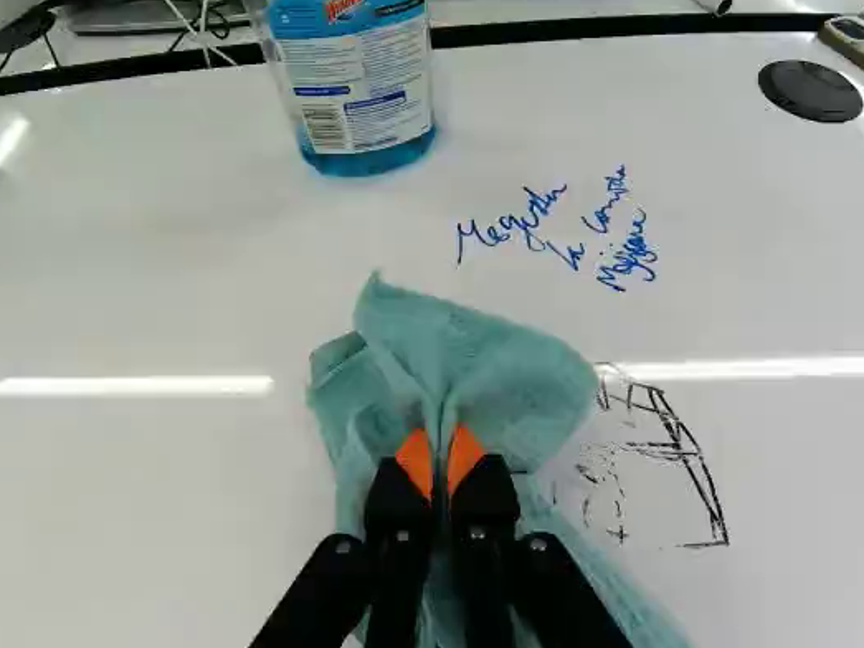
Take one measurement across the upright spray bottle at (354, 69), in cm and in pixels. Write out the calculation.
Actual span ≈ 10.1 cm
Edges: (278, 72), (431, 67)
Apparent span = √((431 - 278)² + (72 - 67)²) = 153 px
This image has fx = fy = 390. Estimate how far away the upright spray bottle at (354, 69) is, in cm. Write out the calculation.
Distance from the camera = focal length · actual span / apparent span = 390 · 10.1 / 153 = 25.7 cm
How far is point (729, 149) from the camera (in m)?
0.313
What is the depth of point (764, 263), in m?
0.268
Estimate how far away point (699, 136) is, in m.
0.321
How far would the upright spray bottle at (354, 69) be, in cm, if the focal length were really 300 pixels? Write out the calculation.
Distance from the camera = focal length · actual span / apparent span = 300 · 10.1 / 153 = 19.8 cm
